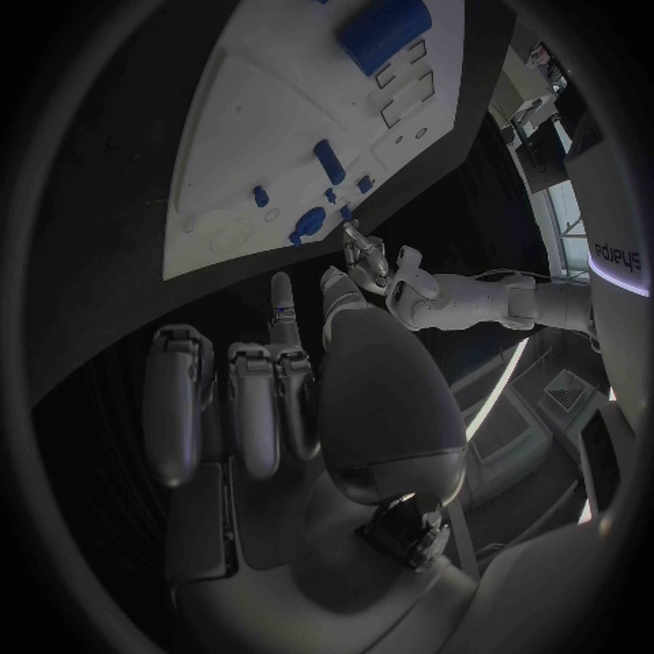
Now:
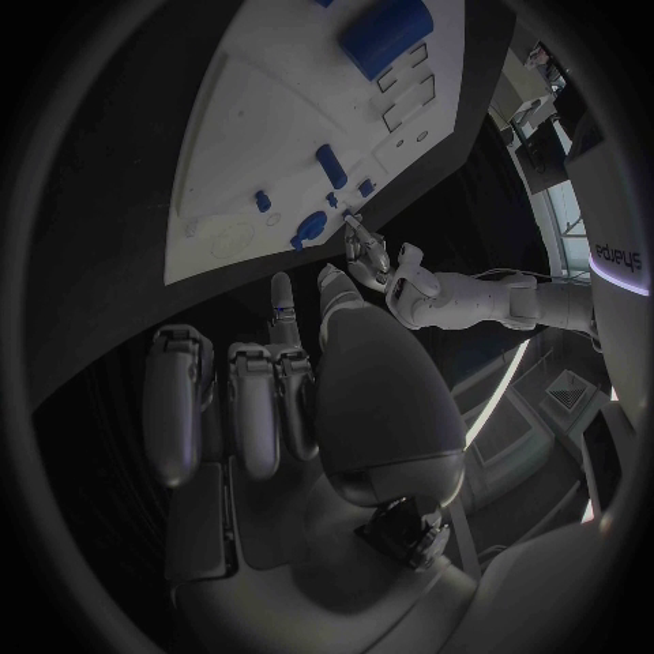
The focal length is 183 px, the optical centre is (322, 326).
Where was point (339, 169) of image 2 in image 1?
[338, 165]
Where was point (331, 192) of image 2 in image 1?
[330, 188]
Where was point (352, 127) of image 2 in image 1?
[350, 123]
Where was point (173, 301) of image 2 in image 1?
[172, 297]
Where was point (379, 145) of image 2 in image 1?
[378, 141]
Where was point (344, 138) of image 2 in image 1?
[342, 134]
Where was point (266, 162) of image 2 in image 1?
[264, 158]
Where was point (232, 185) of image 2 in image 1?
[230, 181]
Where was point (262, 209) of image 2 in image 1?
[260, 204]
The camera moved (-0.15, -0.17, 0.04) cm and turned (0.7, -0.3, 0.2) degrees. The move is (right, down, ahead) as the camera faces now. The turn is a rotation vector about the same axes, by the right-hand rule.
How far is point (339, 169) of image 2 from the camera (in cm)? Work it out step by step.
In image 1: (338, 165)
Lens distortion: too large to triangulate
Estimated depth: about 14.9 cm
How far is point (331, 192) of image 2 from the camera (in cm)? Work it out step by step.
In image 1: (330, 188)
Lens distortion: too large to triangulate
Estimated depth: about 26.3 cm
